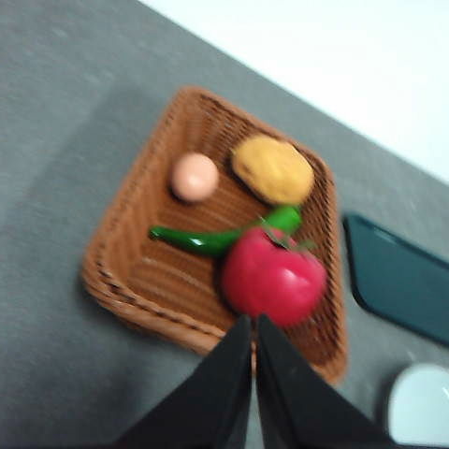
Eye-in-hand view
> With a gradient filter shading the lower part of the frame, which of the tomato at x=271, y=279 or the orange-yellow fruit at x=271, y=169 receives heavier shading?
The tomato
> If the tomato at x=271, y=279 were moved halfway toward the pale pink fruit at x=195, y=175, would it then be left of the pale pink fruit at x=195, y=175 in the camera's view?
No
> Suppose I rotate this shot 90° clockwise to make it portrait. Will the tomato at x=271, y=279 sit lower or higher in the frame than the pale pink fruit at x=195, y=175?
Lower
